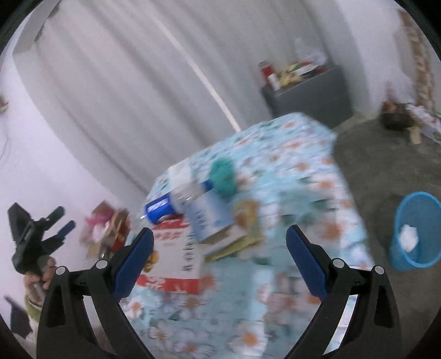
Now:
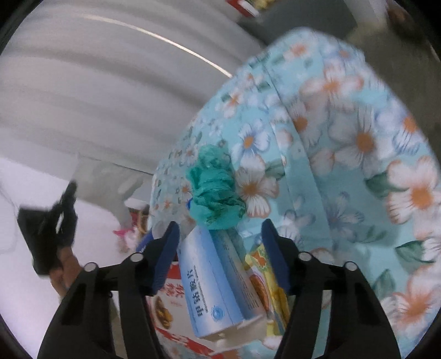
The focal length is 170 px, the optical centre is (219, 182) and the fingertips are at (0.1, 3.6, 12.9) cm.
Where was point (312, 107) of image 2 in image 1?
[283, 152]
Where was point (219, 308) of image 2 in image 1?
[219, 220]
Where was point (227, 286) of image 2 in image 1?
[226, 210]
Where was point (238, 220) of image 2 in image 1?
[233, 190]
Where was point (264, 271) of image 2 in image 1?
[245, 209]
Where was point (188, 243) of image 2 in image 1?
[199, 200]
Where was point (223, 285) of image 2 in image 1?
[223, 211]
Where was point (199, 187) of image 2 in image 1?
[216, 173]
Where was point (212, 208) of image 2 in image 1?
[223, 179]
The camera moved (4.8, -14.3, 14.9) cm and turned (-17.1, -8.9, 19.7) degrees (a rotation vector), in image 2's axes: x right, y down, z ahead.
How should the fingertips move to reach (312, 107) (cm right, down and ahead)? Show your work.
Same point in image 1: (283, 152)
Lens distortion: too large to triangulate
Estimated depth ≈ 15.0 cm
Right of the camera ≈ 10.0 cm
Down from the camera ≈ -8.1 cm
From the fingertips = (right, down, depth) − fingertips = (10.0, -8.1, 15.0) − (0.1, 3.6, 12.9) = (9.9, -11.7, 2.1) cm
Between the fingers? no
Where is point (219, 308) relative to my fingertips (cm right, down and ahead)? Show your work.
Same point in image 1: (219, 220)
Lens distortion: too large to triangulate
Estimated depth ≈ 12.3 cm
Right of the camera ≈ 0.0 cm
Down from the camera ≈ 11.3 cm
From the fingertips = (right, down, depth) − fingertips = (0.0, 11.3, 12.3) − (0.1, 3.6, 12.9) = (-0.1, 7.7, -0.6) cm
Between the fingers? no
